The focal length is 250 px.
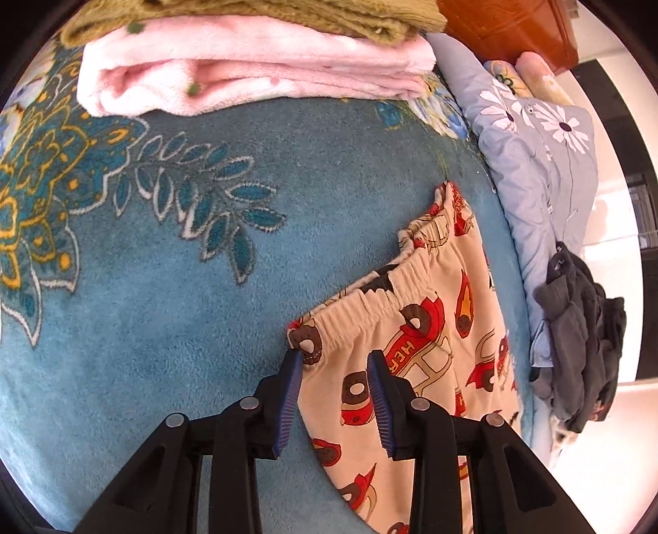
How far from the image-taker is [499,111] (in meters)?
0.262

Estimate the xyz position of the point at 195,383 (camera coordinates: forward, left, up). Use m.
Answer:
(0.099, 0.064, -0.044)

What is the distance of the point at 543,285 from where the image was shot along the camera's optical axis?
0.302m

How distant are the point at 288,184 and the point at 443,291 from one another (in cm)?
13.3

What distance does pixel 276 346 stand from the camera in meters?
0.123

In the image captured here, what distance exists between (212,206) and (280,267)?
4.8 centimetres

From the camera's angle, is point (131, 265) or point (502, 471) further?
point (131, 265)

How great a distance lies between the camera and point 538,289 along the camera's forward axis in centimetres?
30.4

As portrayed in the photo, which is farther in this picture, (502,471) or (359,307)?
(359,307)

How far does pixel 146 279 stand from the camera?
0.304 feet

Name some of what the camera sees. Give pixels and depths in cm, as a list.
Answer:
- folded pink towel [254, 78]: 11.8 cm
- blue floral blanket [164, 307]: 9.7 cm

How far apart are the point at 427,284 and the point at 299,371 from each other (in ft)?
0.326

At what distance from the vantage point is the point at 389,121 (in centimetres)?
20.5

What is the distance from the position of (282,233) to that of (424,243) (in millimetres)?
94

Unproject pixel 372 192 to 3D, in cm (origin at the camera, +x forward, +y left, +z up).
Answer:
(17.3, -2.9, 7.0)

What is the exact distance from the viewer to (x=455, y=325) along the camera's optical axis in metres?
0.186

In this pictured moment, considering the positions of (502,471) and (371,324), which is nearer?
(502,471)

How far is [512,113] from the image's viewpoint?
1.168 ft
